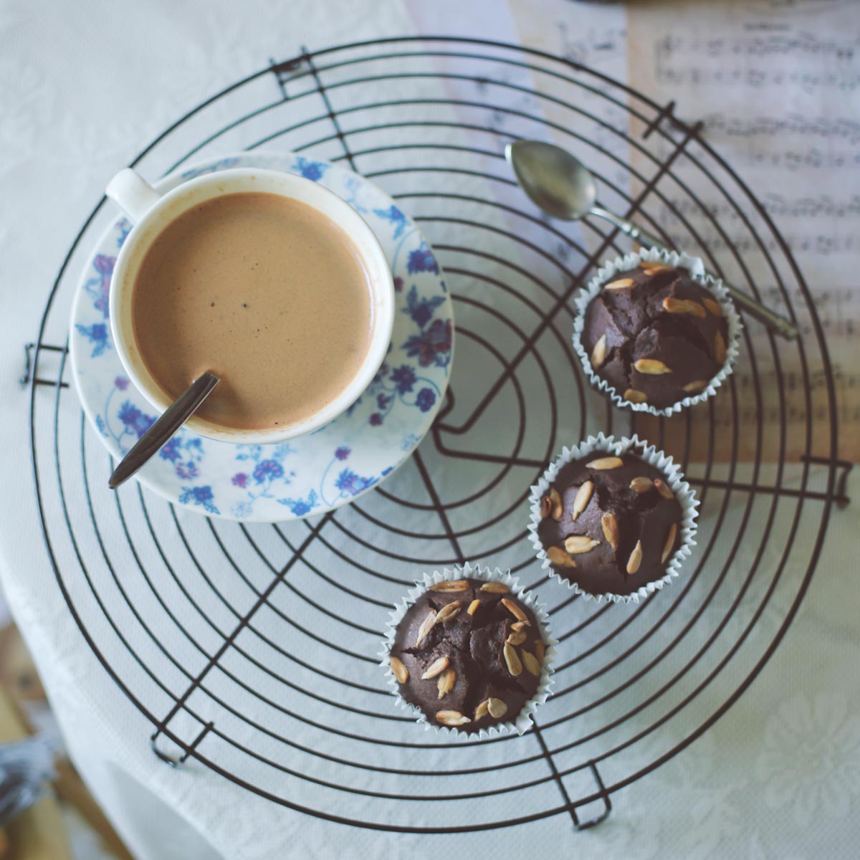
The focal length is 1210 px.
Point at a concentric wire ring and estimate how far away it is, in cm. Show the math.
Location: (519, 400)
Edges: (296, 809), (620, 87)
Apparent size = √((620 - 296)² + (809 - 87)²) = 791 px
True size ≈ 32.2 cm
Distance from the camera = focal length × true size / apparent size = 1210 × 32.2 / 791 = 49.3 cm
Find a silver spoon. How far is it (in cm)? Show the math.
Location: (580, 199)
Edges: (504, 147), (796, 334)
Apparent size = √((796 - 504)² + (334 - 147)²) = 347 px
True size ≈ 14.2 cm
Distance from the camera = focal length × true size / apparent size = 1210 × 14.2 / 347 = 49.5 cm
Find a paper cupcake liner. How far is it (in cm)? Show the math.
Location: (654, 461)
Edges: (556, 459), (687, 556)
Apparent size = √((687 - 556)² + (556 - 459)²) = 163 px
True size ≈ 6.3 cm
Distance from the camera = focal length × true size / apparent size = 1210 × 6.3 / 163 = 46.8 cm
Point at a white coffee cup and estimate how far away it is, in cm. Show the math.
Location: (208, 188)
Edges: (104, 190), (386, 351)
Apparent size = √((386 - 104)² + (351 - 190)²) = 325 px
True size ≈ 11.3 cm
Distance from the camera = focal length × true size / apparent size = 1210 × 11.3 / 325 = 42.1 cm
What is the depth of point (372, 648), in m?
0.488
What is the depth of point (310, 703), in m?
0.481
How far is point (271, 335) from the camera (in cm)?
42.9
